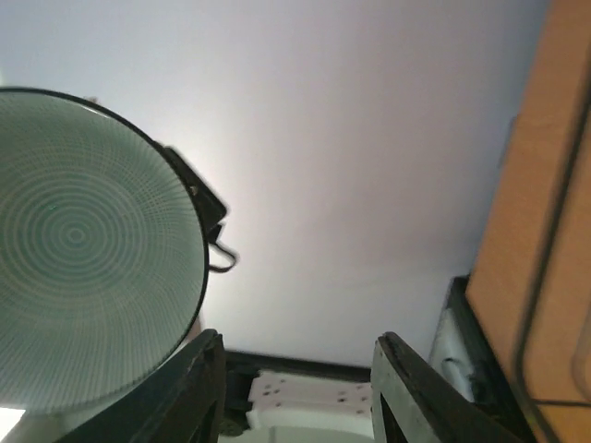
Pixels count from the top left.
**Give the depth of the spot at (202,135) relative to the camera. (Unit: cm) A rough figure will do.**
Approximately 70 cm

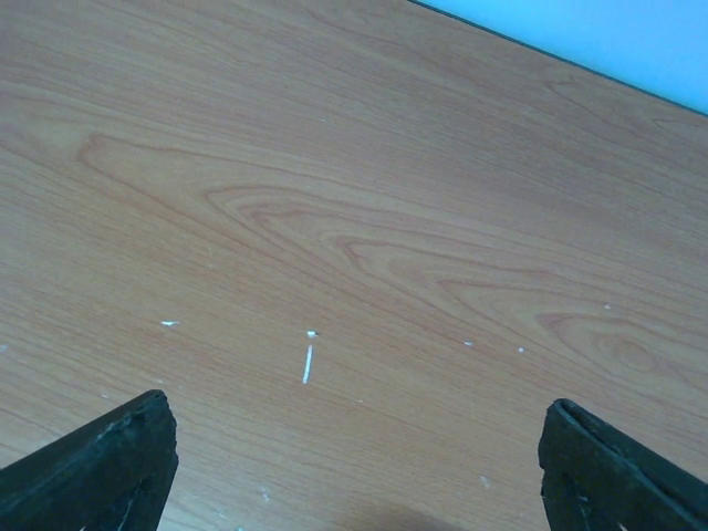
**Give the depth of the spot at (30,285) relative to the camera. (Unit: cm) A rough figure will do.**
Approximately 27 cm

